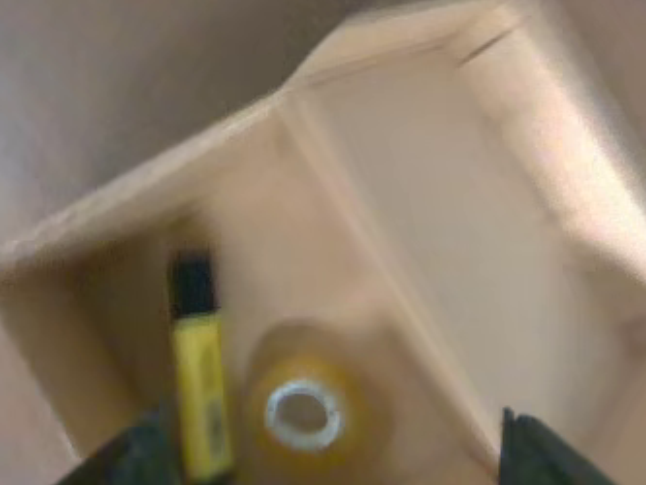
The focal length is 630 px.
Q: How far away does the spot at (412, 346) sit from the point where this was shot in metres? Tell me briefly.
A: Maybe 0.321 meters.
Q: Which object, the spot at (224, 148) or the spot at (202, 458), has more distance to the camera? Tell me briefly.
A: Farther: the spot at (202, 458)
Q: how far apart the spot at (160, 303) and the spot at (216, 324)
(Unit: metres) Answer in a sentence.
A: They're about 0.030 meters apart.
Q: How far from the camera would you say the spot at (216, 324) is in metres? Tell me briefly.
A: 0.313 meters, roughly.
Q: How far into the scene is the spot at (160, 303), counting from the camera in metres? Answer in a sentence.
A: It's 0.316 meters away.
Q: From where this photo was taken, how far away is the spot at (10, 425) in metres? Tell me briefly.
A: 0.315 meters, roughly.
